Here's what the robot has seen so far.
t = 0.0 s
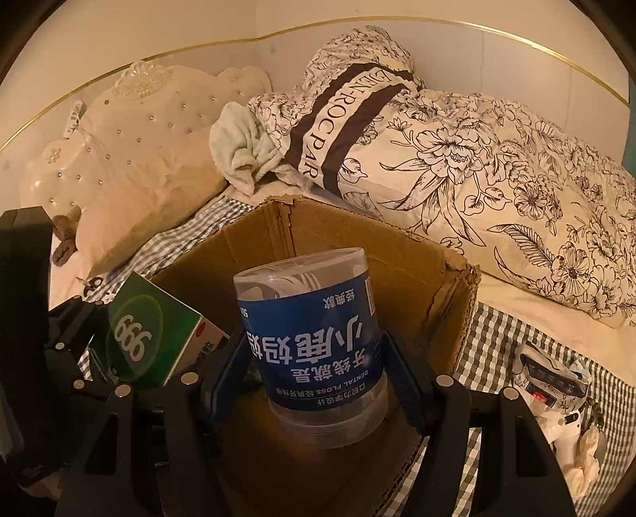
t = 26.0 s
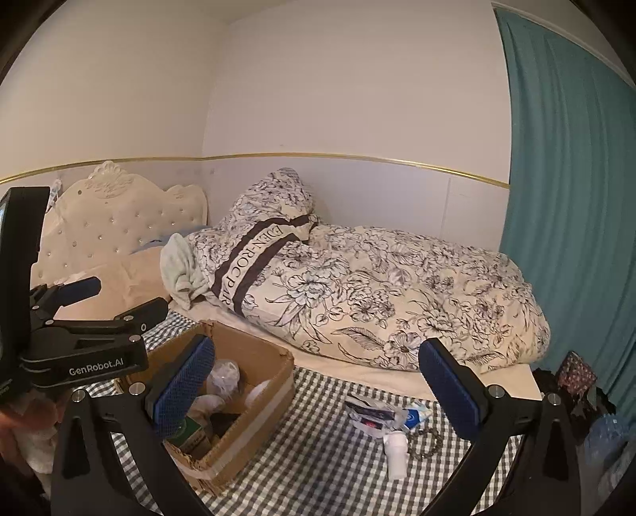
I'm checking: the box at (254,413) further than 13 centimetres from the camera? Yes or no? Yes.
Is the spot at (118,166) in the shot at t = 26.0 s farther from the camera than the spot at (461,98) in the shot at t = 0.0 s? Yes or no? Yes.
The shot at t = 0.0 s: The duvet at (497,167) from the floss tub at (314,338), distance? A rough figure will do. 40 centimetres.
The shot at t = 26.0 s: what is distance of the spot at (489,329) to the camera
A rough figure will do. 55 centimetres.
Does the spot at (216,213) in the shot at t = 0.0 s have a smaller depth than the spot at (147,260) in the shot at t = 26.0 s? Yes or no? Yes.
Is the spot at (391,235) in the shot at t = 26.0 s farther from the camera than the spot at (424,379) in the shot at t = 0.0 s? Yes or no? Yes.
